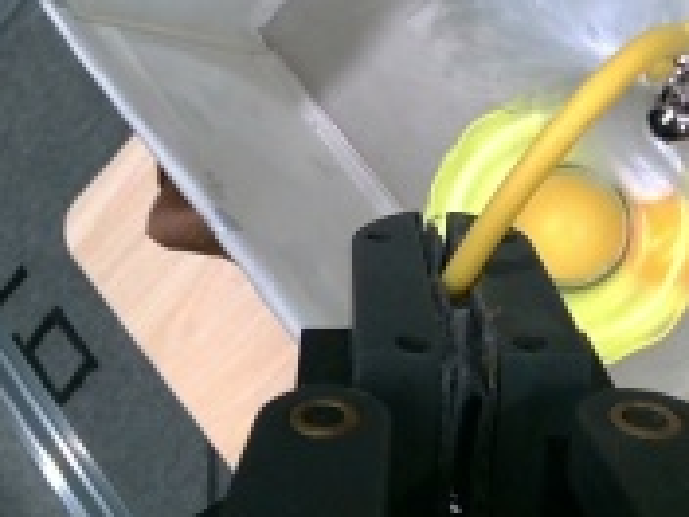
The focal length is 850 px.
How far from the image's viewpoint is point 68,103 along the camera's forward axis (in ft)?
4.297

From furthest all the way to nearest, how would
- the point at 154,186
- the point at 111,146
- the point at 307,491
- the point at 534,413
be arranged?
1. the point at 111,146
2. the point at 154,186
3. the point at 534,413
4. the point at 307,491

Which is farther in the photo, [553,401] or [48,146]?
[48,146]

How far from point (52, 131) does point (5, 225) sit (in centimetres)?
18.0

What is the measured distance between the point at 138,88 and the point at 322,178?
4.87 inches

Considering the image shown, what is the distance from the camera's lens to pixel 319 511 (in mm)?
64

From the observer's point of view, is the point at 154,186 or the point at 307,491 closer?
the point at 307,491

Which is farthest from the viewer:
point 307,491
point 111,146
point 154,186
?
point 111,146

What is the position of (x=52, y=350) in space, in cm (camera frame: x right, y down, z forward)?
(-46.4, 14.6, 136.6)

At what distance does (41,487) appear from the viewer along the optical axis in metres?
1.400

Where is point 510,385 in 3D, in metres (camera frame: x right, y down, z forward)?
(0.017, 0.013, 0.086)

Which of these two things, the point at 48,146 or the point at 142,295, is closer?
the point at 142,295

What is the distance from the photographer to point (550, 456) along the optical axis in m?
0.086

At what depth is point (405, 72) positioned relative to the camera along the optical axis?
1.518 ft

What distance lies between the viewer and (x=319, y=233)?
0.368m

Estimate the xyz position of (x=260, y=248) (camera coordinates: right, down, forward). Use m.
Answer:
(-0.030, -0.004, 0.303)

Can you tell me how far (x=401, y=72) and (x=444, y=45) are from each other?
0.091 feet

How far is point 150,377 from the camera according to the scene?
4.274ft

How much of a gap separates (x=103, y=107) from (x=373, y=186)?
92.0 cm

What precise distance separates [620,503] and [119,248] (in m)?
0.510

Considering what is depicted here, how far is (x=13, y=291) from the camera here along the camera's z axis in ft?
4.543

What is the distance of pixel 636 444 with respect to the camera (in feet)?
0.232

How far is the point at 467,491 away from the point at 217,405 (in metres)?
0.455
